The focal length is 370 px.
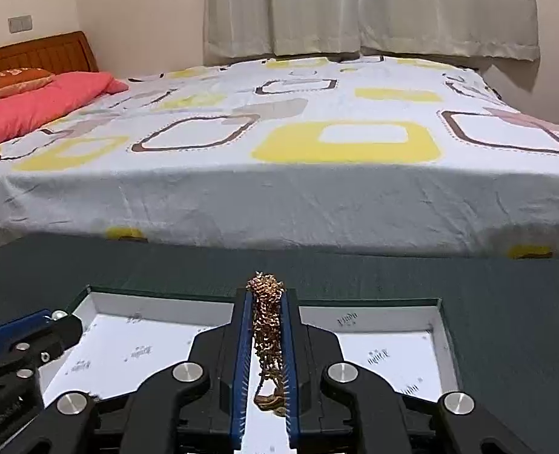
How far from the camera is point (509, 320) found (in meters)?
0.302

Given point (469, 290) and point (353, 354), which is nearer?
point (353, 354)

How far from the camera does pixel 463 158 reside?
42.9 centimetres

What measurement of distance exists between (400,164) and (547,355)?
0.888ft

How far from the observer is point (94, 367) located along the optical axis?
285mm

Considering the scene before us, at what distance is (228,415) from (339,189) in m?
0.394

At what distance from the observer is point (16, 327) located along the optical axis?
0.553ft

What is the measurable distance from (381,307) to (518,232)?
250mm

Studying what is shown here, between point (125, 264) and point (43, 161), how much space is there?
1.285ft

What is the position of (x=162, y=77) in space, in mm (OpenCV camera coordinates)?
(-601, -762, 1738)

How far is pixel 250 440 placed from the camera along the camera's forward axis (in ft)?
0.735

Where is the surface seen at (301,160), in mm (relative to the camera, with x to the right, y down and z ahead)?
(29, -84, 467)

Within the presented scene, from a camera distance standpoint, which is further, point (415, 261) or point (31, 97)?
point (31, 97)

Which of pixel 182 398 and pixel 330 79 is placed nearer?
pixel 182 398

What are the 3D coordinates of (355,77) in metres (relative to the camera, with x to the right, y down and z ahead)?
(0.246, -0.473, 1.101)

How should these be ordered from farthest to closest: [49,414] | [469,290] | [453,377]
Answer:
[469,290] > [453,377] > [49,414]

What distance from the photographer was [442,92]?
0.840 m

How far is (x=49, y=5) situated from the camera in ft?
5.159

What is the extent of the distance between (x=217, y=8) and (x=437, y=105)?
138.6 centimetres

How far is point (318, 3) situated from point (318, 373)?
1.784 m

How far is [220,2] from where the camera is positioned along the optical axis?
62.28 inches

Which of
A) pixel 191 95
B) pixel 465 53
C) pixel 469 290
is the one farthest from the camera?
pixel 465 53

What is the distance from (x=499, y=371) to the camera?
0.251 meters
